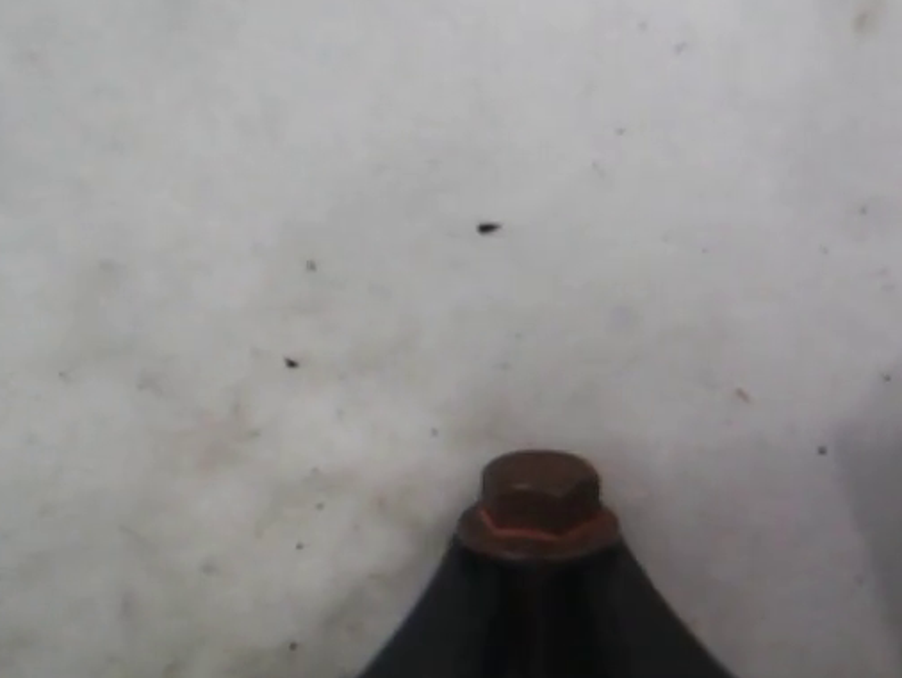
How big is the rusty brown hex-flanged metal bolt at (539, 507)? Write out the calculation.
Actual size ≈ 1.8 cm
Edges: (469, 507), (608, 507)
Size in the image = 608 − 469 = 139 px
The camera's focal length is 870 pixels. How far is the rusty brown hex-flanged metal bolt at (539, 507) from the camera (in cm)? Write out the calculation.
Distance = focal length × actual size / size in the image = 870 × 1.8 / 139 = 11.3 cm
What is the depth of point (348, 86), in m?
0.105
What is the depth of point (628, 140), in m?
0.109
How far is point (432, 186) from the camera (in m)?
0.108
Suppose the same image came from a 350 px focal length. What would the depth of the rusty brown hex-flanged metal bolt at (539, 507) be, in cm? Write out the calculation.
Distance = focal length × actual size / size in the image = 350 × 1.8 / 139 = 4.5 cm
